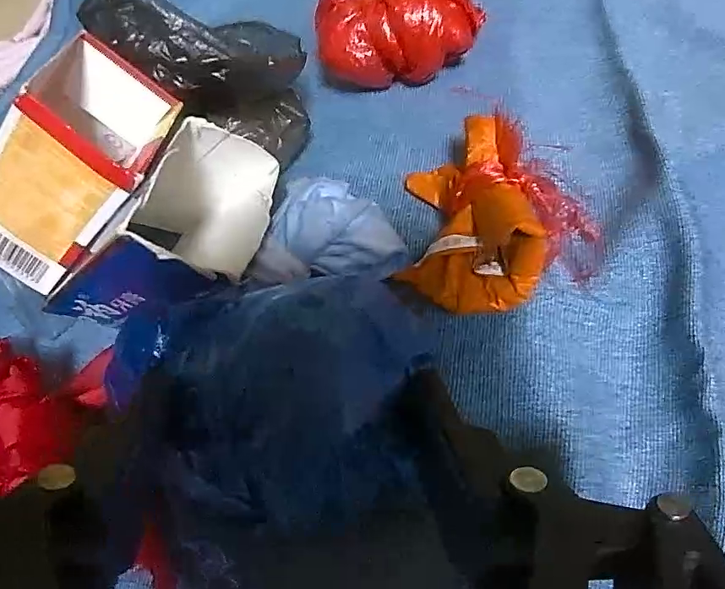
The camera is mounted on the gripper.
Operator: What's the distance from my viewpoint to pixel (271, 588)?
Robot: 5.2 in.
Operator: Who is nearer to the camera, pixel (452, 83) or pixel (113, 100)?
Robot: Pixel (113, 100).
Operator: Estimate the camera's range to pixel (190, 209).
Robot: 5.9 in.
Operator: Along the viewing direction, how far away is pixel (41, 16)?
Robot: 17.7 in.
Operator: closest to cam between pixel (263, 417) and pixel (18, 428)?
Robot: Pixel (263, 417).
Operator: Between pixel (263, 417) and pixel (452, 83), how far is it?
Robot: 7.1 in.
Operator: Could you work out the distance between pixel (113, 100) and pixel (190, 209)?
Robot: 1.8 in.
